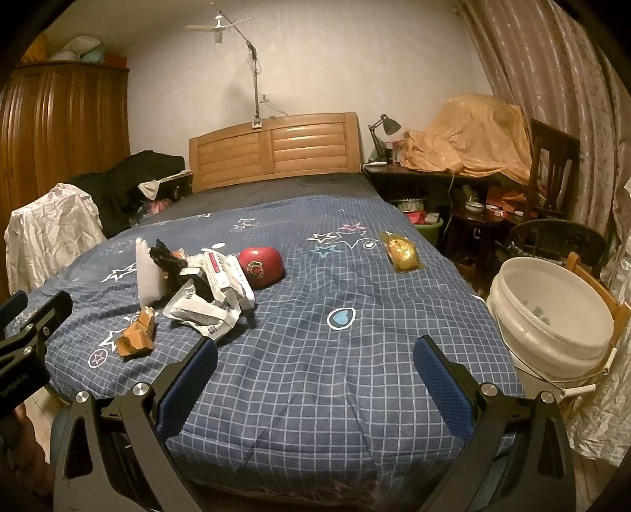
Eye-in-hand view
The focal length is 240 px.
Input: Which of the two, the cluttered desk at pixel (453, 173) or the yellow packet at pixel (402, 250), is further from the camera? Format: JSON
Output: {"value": "cluttered desk"}
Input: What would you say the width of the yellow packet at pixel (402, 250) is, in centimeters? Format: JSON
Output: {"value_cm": 5.3}
